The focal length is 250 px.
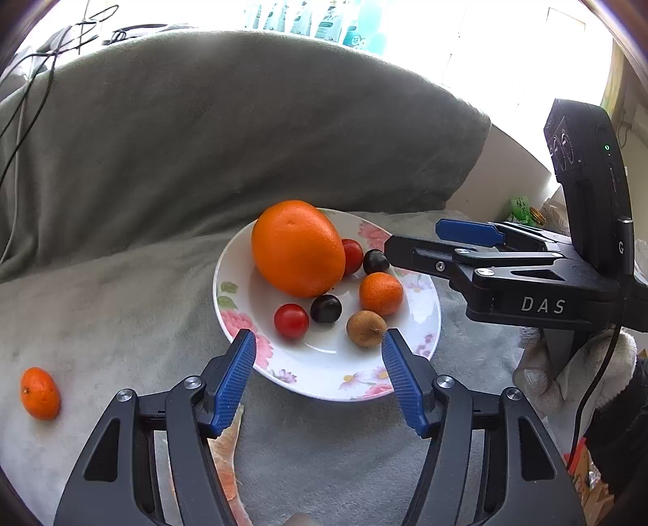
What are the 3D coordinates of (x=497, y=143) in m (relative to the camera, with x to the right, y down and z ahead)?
(0.353, -0.249, 0.350)

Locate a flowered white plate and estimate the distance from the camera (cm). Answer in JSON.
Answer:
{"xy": [429, 323], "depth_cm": 18.3}

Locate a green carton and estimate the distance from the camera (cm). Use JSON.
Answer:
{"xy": [520, 208], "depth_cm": 52.7}

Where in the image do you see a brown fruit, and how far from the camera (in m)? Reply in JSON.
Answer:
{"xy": [365, 328], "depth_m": 0.170}

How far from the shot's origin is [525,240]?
0.128 metres

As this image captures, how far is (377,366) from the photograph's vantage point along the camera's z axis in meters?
0.160

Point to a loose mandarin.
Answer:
(39,392)

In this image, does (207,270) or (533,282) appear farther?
(207,270)

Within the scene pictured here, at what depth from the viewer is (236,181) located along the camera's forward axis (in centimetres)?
23.2

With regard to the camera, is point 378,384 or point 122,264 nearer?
point 378,384

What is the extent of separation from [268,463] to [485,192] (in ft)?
2.022

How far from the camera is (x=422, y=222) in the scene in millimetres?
332

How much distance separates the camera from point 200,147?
189 mm

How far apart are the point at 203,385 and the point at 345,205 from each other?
28.1 centimetres

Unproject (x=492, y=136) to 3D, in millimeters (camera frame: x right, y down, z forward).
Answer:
(323, -248, 331)

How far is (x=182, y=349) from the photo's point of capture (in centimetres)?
15.2

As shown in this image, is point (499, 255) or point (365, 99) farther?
point (365, 99)

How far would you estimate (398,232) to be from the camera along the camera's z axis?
29.9 centimetres

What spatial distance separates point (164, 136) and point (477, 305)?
0.249 meters

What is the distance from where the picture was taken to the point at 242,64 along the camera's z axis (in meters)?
0.146

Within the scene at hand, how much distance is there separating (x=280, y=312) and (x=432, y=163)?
0.304 meters
